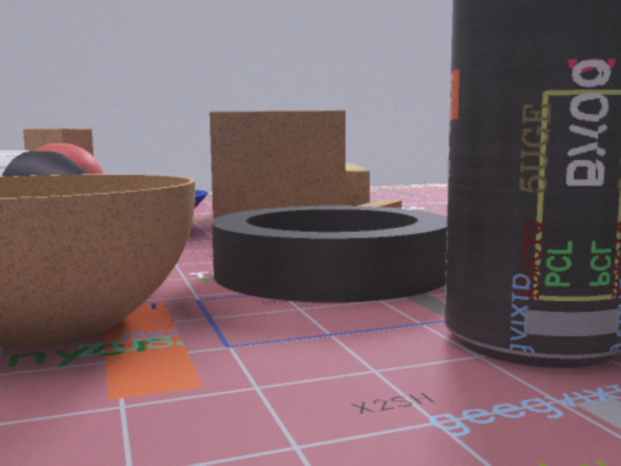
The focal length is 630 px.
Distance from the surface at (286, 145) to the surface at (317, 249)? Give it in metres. approximately 0.238 m
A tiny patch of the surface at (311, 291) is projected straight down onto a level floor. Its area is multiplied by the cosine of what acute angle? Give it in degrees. approximately 90 degrees
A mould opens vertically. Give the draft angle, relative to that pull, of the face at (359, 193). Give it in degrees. approximately 0 degrees
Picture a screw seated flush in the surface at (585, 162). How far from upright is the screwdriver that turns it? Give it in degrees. approximately 90 degrees
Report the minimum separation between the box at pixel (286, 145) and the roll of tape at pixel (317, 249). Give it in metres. approximately 0.130 m
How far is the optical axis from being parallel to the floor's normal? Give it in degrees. approximately 81 degrees
